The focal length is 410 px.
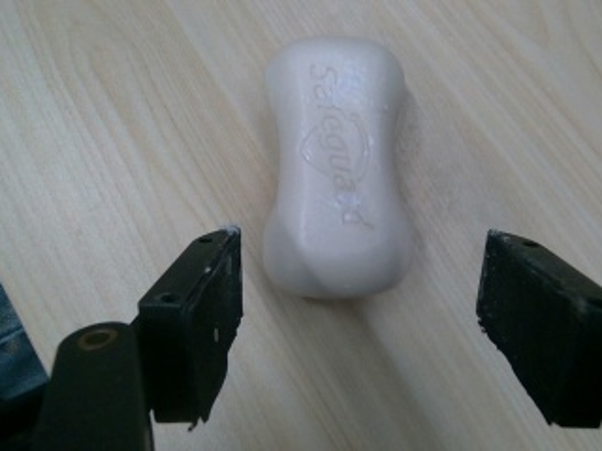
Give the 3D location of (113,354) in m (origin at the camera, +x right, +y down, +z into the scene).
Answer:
(-0.028, 0.019, 0.063)

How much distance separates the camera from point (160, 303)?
0.220 feet

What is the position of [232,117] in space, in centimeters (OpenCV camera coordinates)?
(-2.7, -4.4, 16.6)

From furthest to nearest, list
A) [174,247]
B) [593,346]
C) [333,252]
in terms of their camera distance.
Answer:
[174,247]
[333,252]
[593,346]

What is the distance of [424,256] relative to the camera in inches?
6.25

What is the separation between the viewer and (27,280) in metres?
0.157

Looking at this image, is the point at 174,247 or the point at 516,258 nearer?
the point at 516,258

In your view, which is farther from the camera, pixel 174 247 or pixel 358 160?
pixel 174 247

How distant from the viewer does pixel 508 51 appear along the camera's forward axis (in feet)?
0.557

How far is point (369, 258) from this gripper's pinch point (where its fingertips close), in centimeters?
2.0

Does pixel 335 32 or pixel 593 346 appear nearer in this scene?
pixel 593 346

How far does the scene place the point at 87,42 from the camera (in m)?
0.171

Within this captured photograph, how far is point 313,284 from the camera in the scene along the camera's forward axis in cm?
13.3

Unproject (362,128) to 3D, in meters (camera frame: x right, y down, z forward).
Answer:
(0.020, -0.032, 0.133)

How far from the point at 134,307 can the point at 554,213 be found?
0.168 meters

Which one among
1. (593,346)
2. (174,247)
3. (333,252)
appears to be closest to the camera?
(593,346)

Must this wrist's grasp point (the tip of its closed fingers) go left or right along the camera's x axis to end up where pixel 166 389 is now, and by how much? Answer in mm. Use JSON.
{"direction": "left", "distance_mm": 37}

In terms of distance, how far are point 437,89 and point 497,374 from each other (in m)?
0.117

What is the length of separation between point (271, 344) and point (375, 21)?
0.458 feet

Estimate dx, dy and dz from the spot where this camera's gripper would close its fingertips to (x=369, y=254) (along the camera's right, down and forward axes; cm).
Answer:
(0.7, 0.3, 1.7)

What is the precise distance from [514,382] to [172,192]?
151 mm

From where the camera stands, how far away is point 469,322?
155 millimetres

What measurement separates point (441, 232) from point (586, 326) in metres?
0.097

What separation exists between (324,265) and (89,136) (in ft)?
0.357

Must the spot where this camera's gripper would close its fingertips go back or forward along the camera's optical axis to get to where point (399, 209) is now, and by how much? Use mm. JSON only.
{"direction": "forward", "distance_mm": 22}

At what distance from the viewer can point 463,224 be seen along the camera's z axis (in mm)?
159

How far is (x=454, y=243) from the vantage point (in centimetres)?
15.9
